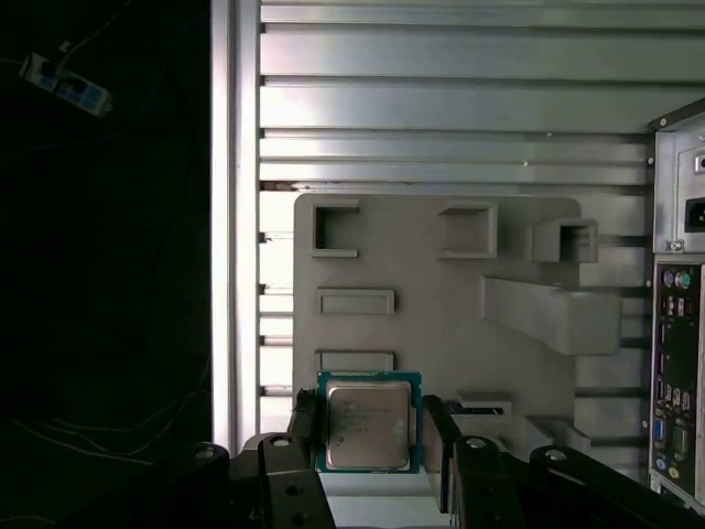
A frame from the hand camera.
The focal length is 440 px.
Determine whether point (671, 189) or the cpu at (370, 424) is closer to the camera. The cpu at (370, 424)
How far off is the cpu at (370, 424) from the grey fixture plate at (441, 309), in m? About 0.194 m
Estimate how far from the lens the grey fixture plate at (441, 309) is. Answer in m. About 0.331 m
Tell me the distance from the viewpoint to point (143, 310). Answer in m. About 1.159 m
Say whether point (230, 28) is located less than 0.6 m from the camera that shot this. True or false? True
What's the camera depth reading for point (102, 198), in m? About 1.142 m
